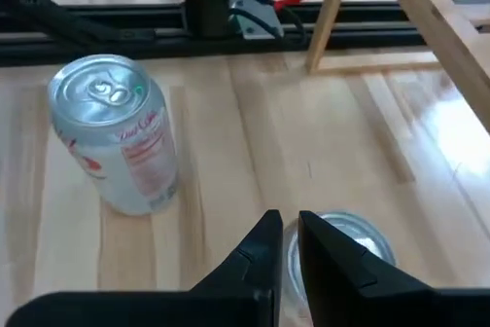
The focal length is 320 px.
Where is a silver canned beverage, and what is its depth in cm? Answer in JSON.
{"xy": [111, 125], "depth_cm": 17.1}
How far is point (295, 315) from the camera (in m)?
0.14
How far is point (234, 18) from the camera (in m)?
0.38
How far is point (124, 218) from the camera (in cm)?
26.5
